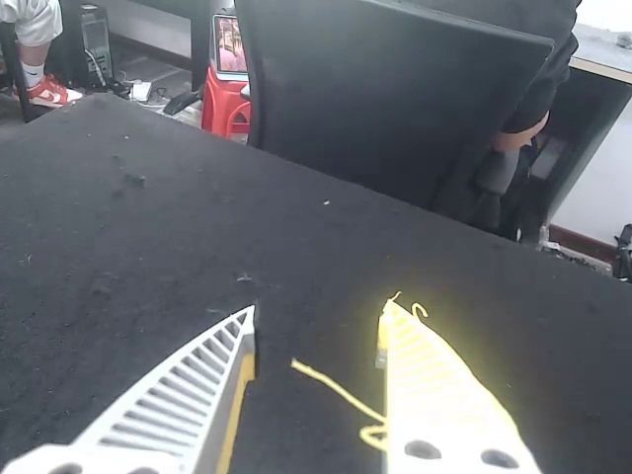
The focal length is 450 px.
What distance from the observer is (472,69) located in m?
0.63

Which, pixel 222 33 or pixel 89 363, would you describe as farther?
pixel 222 33

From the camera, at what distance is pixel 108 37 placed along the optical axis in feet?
8.28

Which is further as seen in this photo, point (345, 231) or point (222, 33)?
point (222, 33)

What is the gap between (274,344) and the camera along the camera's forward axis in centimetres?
35.2

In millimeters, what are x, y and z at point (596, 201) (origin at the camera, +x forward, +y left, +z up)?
(1601, -1039, 104)

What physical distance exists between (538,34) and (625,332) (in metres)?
0.40

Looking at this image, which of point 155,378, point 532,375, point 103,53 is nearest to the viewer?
point 155,378

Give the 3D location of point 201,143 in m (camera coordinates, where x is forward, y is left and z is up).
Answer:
(0.575, 0.131, 0.112)

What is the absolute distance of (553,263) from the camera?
0.50m

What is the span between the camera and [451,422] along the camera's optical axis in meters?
0.08

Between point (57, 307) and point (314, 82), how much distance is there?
1.784 feet

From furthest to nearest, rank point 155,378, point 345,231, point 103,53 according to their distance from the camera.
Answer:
point 103,53, point 345,231, point 155,378

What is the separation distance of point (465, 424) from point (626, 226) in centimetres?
183.1

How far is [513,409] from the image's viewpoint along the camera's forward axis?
34.2 cm

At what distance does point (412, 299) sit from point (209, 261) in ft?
0.62

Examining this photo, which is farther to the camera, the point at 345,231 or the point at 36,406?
the point at 345,231

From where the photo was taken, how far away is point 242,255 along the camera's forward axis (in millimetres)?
425

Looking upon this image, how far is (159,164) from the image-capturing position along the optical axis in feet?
1.72

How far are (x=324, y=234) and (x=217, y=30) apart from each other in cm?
141.9

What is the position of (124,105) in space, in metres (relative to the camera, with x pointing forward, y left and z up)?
(0.621, 0.247, 0.174)

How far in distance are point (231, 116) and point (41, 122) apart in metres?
1.24

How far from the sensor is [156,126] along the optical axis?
58.8 cm
